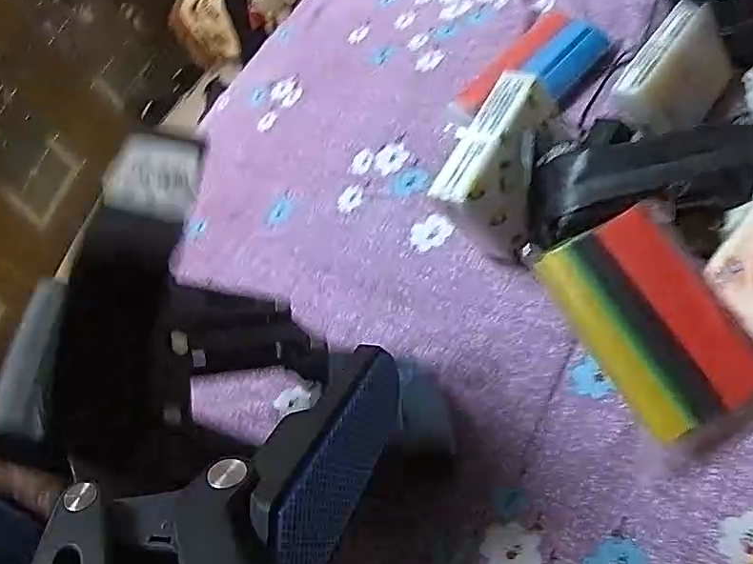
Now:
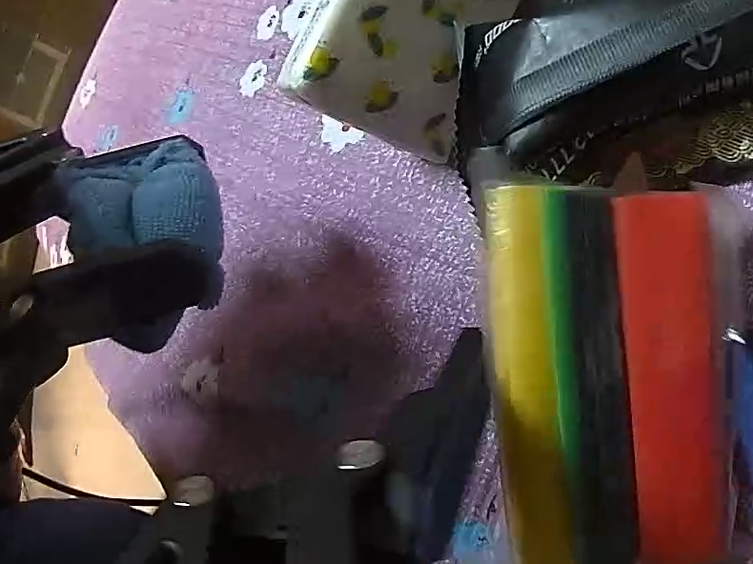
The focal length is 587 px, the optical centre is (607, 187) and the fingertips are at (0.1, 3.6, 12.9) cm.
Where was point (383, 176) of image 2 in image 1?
[459, 267]
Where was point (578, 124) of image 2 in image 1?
[595, 217]
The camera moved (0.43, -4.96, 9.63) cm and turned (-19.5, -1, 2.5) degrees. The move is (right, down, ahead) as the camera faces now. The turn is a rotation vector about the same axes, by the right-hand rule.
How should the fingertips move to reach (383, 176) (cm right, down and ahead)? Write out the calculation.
Match in image 1: (459, 267)
Lens distortion: small
With the camera's turn undone = (459, 267) rotated by (19.5, 1, -2.5) degrees = (468, 71)
Parallax in y = 71 - 176 = -105 px
Pixels from centre = 71 - 187 = -116 px
Depth = (focal length * move down - pixels from centre * move ahead) / parallax = (587 * (-4.96) - (-116) * 9.63) / (-105) = (-2911.52 - (-1117.08)) / (-105) = -1794.44 / (-105) = 17.1 cm
Right of the camera: about -6.8 cm
Down from the camera: about -0.3 cm
From the fingertips = (right, down, depth) - fingertips = (-6.8, -0.3, 17.1) - (0.1, 3.6, 12.9) = (-6.9, -3.9, 4.2) cm
Between the fingers? no
